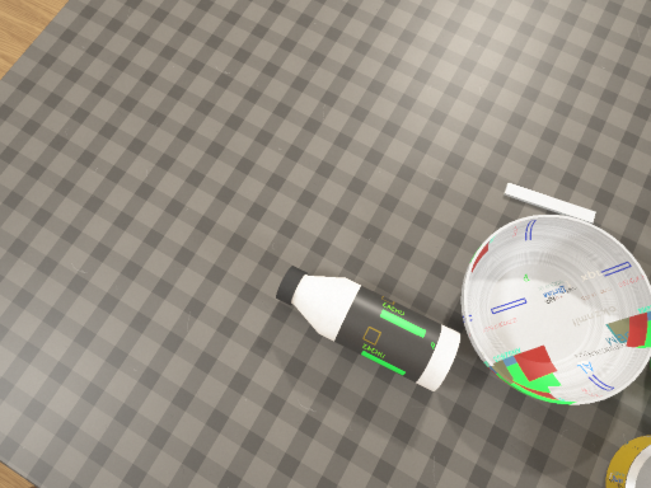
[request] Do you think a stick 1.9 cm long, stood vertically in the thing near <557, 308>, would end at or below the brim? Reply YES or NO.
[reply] YES
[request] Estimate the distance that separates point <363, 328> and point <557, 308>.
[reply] 17.4 cm
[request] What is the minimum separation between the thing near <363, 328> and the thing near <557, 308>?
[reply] 0.6 cm
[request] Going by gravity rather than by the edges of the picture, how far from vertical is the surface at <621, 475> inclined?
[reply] 1°
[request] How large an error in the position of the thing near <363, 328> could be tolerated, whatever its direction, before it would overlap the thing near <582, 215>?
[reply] 14.0 cm
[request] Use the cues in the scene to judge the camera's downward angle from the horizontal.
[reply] 74°
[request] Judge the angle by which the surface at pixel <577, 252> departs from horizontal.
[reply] 42°
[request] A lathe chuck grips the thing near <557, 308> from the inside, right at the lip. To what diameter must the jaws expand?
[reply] 14.1 cm
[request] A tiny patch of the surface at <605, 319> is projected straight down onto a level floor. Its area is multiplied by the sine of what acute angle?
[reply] 58°
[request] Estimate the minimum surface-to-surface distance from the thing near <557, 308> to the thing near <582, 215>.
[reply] 3.1 cm
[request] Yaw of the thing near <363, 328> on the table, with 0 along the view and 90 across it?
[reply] 61°
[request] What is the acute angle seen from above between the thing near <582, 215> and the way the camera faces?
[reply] 67°
